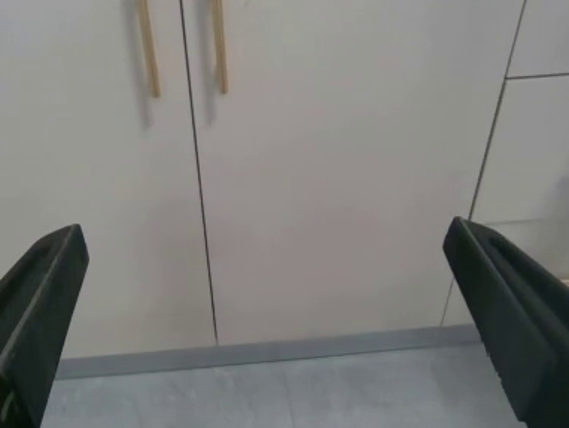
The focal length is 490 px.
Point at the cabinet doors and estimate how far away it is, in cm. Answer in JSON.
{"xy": [338, 149], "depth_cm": 67.4}
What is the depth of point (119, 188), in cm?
67.7
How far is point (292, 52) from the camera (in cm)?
59.3
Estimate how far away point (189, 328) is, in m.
0.854
